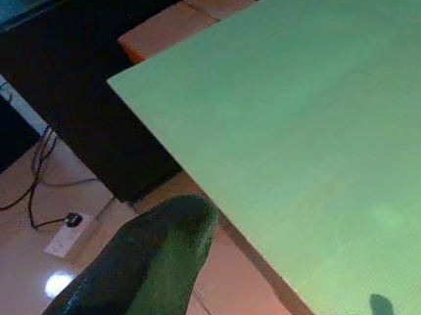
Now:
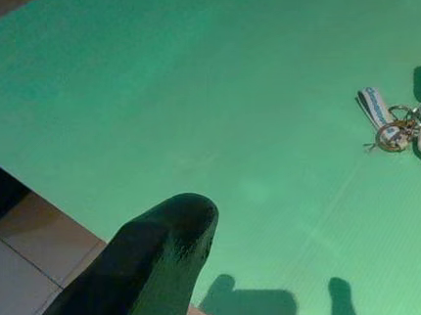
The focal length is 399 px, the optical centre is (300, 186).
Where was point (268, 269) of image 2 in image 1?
[391, 299]
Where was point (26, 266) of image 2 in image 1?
hidden
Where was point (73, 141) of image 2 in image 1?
[230, 146]
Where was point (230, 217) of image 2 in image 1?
[360, 240]
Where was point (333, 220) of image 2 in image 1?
out of view
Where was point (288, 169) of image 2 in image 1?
out of view
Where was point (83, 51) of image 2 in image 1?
[249, 69]
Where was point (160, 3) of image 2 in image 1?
[320, 32]
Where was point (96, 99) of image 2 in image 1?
[254, 112]
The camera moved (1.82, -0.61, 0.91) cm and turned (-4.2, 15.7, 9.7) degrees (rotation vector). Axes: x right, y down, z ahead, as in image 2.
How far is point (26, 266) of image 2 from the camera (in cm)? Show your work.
Same point in image 1: hidden, so can't triangulate
Depth ~ 82.4 cm
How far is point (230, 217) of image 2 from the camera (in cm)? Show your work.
Same point in image 1: (360, 240)
Lens distortion: small
Corrected for the turn = (360, 240) rotated by (4.2, -15.7, -9.7) degrees = (256, 209)
Parallax in x = 256 - 230 = 26 px
Pixels from centre = 256 - 300 = -44 px
Depth = (focal length * move right - pixels from centre * move ahead) / parallax = (399 * 1.82 - (-44) * 0.91) / 26 = (726.18 - (-40.04)) / 26 = 766.22 / 26 = 29.5 cm
